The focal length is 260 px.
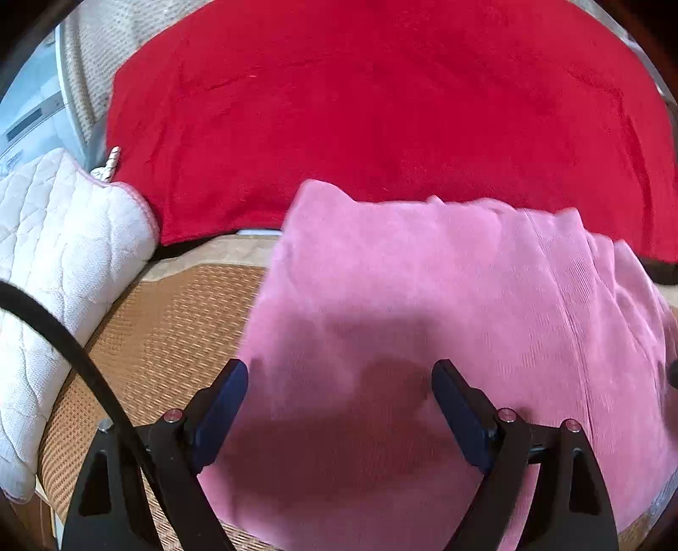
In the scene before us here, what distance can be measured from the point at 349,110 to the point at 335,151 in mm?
54

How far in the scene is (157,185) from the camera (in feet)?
0.941

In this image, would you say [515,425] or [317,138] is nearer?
[515,425]

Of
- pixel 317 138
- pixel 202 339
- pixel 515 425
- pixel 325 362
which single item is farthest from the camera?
pixel 317 138

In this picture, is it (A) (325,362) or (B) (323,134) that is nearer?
(A) (325,362)

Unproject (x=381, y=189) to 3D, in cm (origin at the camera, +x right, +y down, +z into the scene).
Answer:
(4.9, -11.7, 27.9)

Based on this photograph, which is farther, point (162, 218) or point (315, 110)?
point (162, 218)

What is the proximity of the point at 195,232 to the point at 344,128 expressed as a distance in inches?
9.45

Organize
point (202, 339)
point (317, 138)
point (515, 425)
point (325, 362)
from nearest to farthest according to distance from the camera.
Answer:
point (515, 425) → point (325, 362) → point (202, 339) → point (317, 138)

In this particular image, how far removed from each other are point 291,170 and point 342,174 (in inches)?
2.36

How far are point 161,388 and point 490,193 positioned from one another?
40.7 cm

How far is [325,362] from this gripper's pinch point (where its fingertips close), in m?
0.029

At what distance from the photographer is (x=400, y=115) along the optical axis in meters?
0.237

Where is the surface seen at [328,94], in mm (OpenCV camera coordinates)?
(-11, -224, 233)

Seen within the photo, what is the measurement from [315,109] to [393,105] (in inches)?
3.47

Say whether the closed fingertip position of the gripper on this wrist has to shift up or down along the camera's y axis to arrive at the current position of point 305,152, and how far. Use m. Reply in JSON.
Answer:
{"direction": "up", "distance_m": 0.195}

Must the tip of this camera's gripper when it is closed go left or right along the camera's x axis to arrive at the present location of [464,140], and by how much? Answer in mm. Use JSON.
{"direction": "right", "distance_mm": 148}

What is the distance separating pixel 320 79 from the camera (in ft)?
0.734

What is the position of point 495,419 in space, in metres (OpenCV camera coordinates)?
(0.057, 0.047, 0.073)

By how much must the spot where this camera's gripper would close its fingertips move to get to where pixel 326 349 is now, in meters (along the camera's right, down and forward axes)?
(-0.008, 0.003, 0.031)

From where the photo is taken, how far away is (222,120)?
252 millimetres

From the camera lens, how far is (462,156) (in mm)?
248

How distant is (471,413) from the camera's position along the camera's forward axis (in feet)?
0.263

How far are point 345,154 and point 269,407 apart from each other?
262 mm

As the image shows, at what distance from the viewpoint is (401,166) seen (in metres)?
0.265

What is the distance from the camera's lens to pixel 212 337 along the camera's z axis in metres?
0.206

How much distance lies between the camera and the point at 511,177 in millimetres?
247
